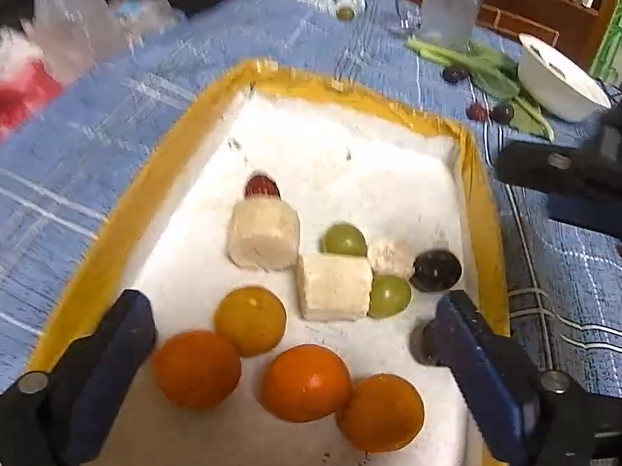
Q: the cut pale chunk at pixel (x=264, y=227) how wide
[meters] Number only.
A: 0.036
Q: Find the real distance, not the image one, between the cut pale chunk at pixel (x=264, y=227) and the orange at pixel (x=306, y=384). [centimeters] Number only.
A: 8.2
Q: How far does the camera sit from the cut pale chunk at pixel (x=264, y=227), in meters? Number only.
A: 0.206
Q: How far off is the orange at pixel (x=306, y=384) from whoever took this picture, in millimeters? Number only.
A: 148
